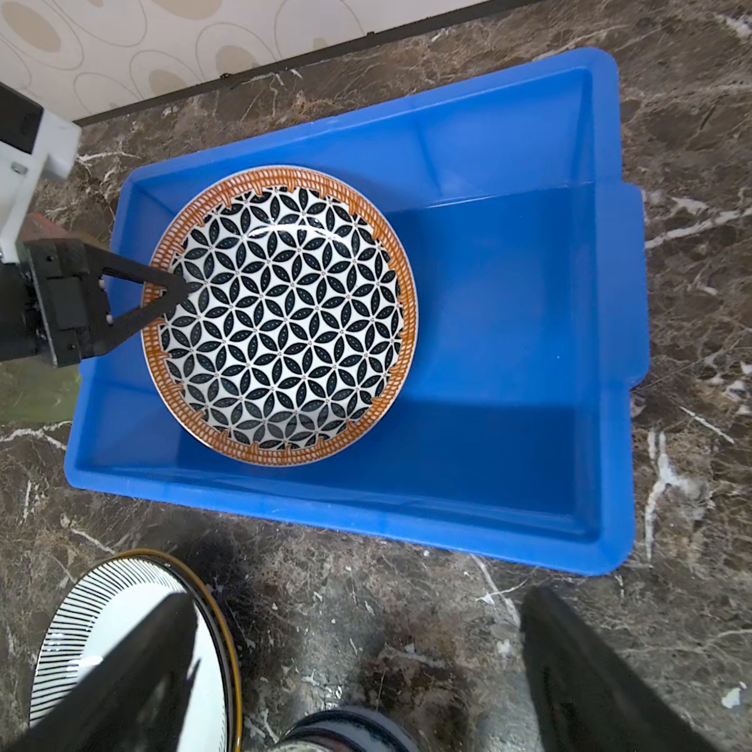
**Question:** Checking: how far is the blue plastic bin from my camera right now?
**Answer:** Estimated at 283mm.

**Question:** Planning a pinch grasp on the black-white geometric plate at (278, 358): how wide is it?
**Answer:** I'd estimate 181mm.

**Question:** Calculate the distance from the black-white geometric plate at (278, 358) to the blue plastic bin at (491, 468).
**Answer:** I get 172mm.

